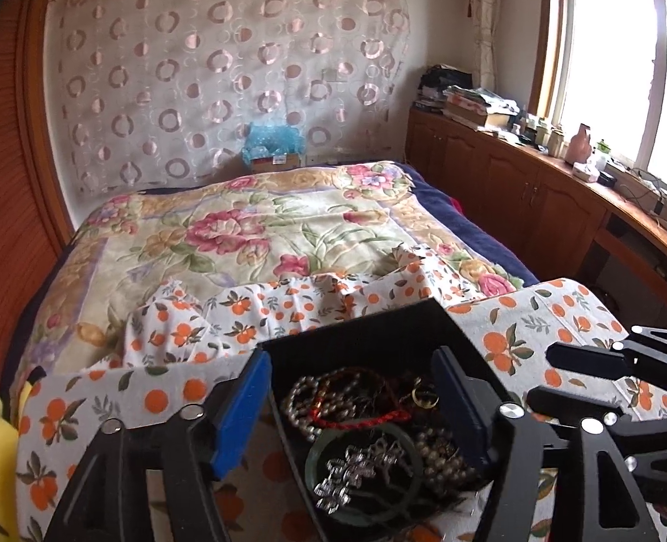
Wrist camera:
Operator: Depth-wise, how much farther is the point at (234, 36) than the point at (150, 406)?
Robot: 107.8 centimeters.
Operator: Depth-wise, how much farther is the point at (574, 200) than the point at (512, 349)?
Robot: 69.4 centimeters.
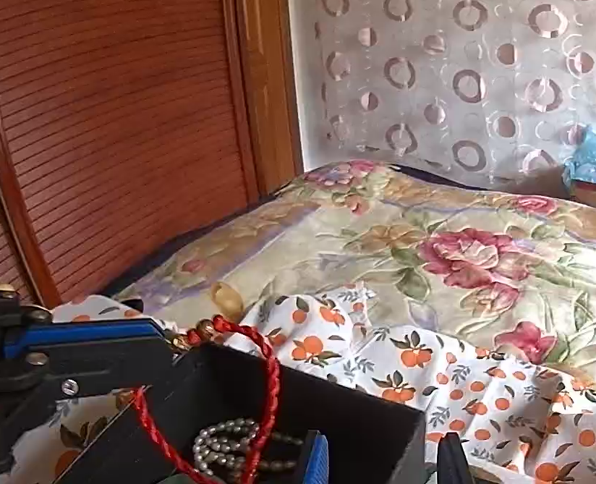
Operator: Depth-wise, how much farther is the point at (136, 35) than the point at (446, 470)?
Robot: 85.2 centimeters.
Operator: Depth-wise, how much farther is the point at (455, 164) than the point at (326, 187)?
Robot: 64.2 centimeters.
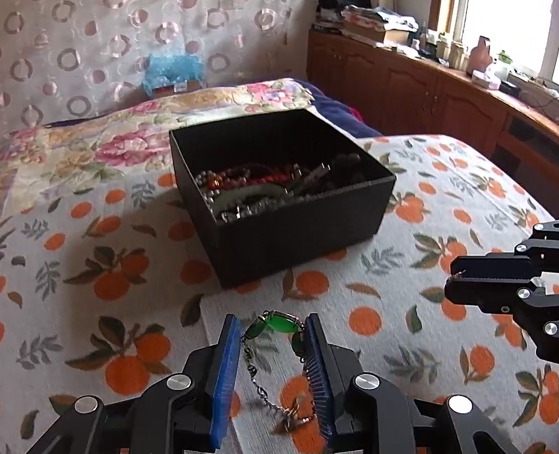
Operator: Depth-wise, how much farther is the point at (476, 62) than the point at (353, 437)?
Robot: 108.9 centimeters.
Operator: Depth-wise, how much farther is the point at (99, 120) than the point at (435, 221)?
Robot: 82.5 centimeters.
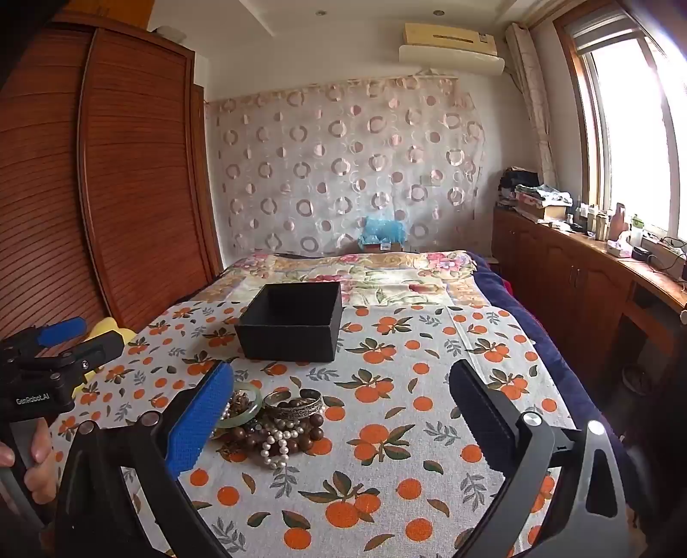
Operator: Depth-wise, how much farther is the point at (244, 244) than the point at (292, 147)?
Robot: 39.0 centimeters.
